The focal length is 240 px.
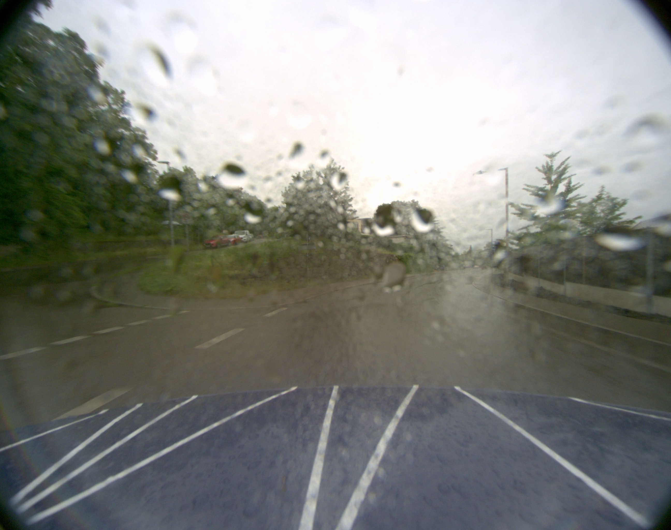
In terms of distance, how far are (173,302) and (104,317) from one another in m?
2.06

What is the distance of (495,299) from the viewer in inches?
494

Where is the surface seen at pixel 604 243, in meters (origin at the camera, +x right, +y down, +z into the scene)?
(9.74, -0.87, 8.58)

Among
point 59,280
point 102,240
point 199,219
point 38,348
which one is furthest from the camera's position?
point 199,219

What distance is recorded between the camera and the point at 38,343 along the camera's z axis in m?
4.86

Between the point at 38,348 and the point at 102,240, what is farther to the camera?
the point at 102,240

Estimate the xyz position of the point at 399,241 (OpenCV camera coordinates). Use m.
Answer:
(16.79, -6.94, 62.96)

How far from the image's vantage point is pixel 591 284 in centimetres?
922

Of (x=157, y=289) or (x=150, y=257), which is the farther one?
(x=150, y=257)

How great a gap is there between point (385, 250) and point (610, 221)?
2925cm

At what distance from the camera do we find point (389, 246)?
38.4 m

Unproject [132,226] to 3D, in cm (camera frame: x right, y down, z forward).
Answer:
(-2056, -416, 2369)

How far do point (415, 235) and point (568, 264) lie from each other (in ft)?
236

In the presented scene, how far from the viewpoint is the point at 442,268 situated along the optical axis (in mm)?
63114

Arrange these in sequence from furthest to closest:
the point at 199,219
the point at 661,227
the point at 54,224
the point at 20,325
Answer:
the point at 661,227 > the point at 199,219 > the point at 54,224 > the point at 20,325

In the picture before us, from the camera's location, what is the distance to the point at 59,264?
49.9 feet

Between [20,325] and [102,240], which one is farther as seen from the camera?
[102,240]

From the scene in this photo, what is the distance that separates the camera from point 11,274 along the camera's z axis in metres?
12.2

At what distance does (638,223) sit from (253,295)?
54.3ft

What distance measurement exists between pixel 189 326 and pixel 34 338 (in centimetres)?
284

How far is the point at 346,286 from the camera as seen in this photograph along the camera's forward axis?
736 inches

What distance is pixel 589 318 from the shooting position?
25.0ft

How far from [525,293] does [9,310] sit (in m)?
22.3
